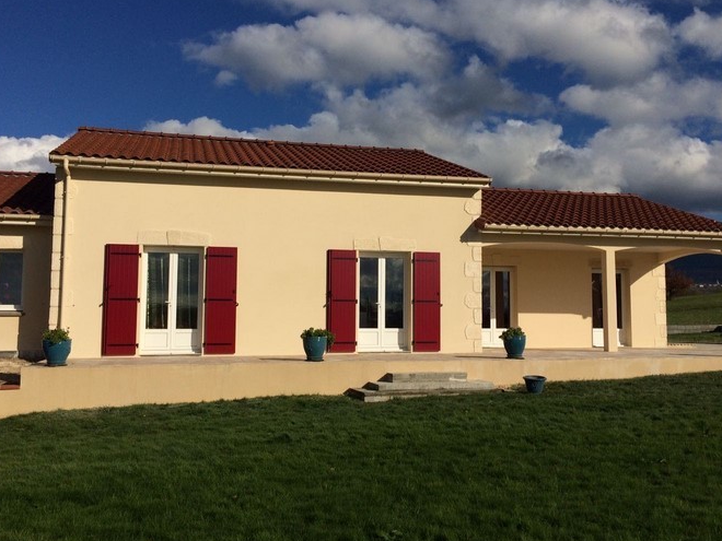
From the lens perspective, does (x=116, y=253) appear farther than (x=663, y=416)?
Yes

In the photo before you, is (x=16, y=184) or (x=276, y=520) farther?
(x=16, y=184)

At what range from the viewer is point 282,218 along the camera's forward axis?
11.7 m

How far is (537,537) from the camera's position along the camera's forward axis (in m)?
4.23

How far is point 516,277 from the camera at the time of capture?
46.1 feet

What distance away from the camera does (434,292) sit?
12072 millimetres

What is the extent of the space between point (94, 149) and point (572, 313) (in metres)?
10.1

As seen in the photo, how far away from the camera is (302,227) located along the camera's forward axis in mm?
11746

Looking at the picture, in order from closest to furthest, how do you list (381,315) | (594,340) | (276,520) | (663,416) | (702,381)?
1. (276,520)
2. (663,416)
3. (702,381)
4. (381,315)
5. (594,340)

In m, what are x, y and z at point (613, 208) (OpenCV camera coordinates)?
(5.71, -1.41, 14.85)

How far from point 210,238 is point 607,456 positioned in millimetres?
7504

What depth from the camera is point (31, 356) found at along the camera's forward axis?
11.6 meters

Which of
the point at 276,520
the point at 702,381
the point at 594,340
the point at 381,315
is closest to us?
the point at 276,520

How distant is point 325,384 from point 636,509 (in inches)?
229

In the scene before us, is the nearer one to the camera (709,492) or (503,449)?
(709,492)

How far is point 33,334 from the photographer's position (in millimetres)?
11633

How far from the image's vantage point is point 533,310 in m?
14.1

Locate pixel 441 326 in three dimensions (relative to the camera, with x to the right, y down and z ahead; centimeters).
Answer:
(149, 103, 1220)

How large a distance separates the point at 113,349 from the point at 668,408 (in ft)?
27.2

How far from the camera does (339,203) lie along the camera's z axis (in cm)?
1196

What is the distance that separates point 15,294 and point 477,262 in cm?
835

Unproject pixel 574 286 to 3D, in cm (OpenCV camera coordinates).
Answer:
(466, 36, 1432)

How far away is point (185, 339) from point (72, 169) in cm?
335
